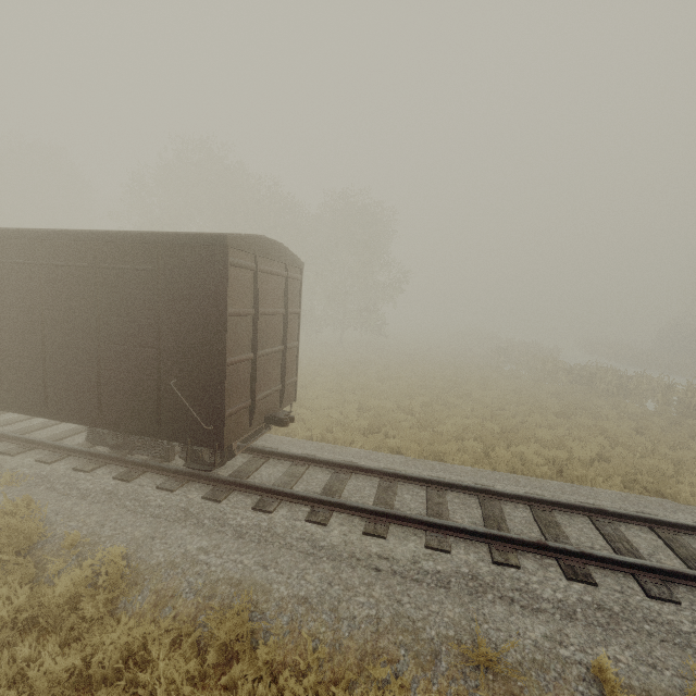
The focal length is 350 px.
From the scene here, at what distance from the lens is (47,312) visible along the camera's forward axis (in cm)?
669

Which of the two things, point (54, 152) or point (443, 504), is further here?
point (54, 152)

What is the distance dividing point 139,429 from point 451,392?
15.5 metres

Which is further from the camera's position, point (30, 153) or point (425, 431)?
point (30, 153)

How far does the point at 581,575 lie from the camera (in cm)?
521

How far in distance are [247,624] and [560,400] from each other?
19.1 metres

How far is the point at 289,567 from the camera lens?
526 cm

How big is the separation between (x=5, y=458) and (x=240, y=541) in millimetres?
6050

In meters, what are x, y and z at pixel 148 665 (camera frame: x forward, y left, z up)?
(3.84, 2.20, -3.49)

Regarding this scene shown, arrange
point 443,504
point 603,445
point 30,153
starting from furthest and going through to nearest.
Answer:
point 30,153
point 603,445
point 443,504

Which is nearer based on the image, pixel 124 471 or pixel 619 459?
pixel 124 471

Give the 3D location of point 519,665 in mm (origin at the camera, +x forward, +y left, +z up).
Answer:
(4078, -2007, -3715)

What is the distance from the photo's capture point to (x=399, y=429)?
39.2ft

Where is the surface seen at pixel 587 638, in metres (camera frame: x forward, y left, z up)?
(4.42, -3.04, -3.69)

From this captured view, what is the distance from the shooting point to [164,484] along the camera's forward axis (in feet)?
22.6

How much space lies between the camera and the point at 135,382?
638 cm

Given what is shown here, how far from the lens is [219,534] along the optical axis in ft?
19.3

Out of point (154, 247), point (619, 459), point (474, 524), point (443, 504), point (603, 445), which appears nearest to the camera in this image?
point (154, 247)

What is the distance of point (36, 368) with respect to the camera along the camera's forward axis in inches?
272

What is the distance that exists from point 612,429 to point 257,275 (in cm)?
1431

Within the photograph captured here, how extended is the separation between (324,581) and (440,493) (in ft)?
10.6

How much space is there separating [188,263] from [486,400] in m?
14.3

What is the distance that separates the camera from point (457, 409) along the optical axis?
13.9m
